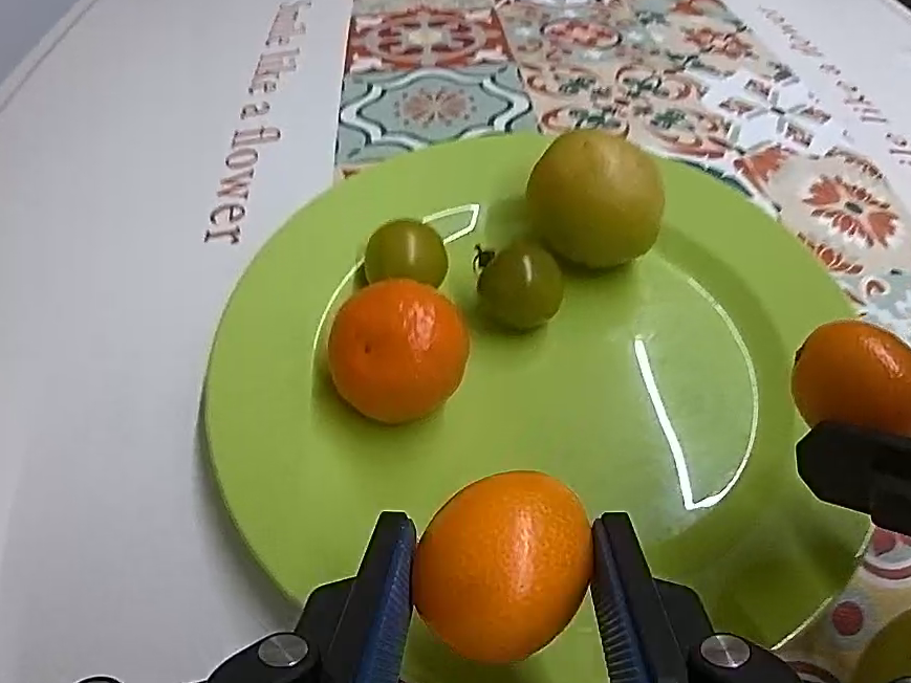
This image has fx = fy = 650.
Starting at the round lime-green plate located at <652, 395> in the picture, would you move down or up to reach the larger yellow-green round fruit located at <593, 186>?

up

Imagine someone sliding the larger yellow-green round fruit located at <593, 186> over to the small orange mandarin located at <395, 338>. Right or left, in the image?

left

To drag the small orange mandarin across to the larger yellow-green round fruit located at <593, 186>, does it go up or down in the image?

up

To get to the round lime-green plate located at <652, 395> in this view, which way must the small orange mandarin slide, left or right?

right

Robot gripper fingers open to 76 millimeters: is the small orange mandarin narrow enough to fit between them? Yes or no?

yes

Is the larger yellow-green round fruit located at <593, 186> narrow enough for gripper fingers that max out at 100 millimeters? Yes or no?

yes

